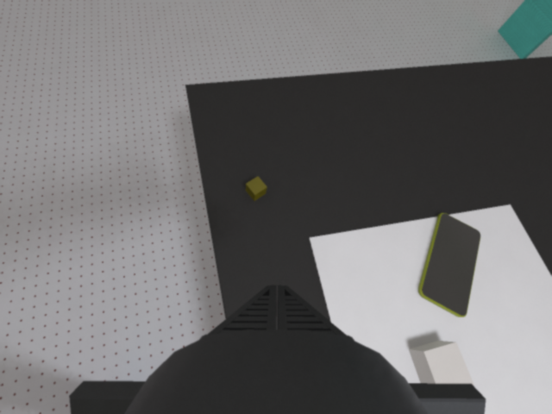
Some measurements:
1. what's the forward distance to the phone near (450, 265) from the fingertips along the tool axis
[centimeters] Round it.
Approximately 25 cm.
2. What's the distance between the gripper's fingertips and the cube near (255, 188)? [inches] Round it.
It measures 10 in.
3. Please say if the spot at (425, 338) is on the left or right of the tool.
Right for the spot at (425, 338).
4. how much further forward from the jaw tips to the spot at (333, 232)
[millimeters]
264 mm forward.
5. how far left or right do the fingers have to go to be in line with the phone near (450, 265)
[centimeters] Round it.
26 cm to the right, approximately.
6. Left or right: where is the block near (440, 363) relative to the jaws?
Right, no doubt.
